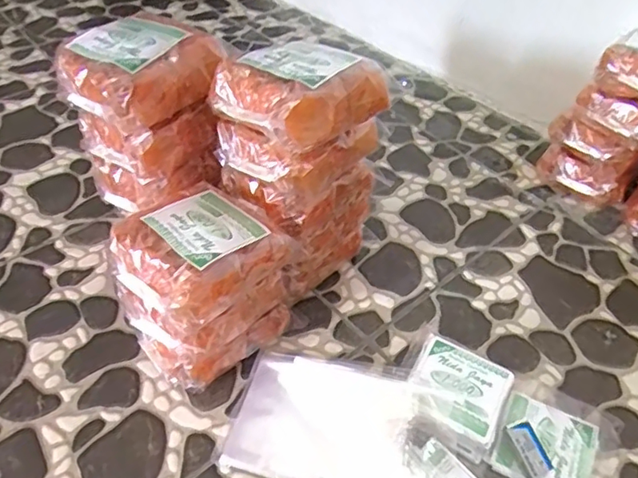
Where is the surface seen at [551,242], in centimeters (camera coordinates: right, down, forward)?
(33.0, 0.5, 76.5)

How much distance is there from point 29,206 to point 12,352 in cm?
23.8

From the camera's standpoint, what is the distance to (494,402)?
56.6 centimetres

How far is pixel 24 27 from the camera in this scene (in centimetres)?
105.4

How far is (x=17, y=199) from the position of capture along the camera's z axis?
77.0cm

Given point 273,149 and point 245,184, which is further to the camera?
point 245,184

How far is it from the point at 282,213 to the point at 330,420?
22.3cm

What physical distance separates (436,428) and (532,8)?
72.5 cm

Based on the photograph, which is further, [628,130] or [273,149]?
[628,130]

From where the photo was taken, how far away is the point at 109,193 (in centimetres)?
61.5

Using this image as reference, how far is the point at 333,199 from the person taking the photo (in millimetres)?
590

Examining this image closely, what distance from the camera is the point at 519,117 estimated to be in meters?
0.96

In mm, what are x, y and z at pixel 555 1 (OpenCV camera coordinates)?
(387, -390, 884)

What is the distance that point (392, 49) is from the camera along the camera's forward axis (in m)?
1.10

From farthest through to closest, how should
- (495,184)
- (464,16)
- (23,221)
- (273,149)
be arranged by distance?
(464,16) → (495,184) → (23,221) → (273,149)

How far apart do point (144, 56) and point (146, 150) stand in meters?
0.09

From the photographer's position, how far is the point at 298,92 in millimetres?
475

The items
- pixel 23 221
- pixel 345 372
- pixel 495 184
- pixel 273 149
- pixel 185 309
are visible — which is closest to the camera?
pixel 185 309

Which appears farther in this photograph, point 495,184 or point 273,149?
point 495,184

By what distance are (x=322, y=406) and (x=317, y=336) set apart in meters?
0.10

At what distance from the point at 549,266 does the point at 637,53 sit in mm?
287

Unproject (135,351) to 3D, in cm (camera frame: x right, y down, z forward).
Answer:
(-21.1, 12.9, 62.2)

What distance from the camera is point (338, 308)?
0.68 m
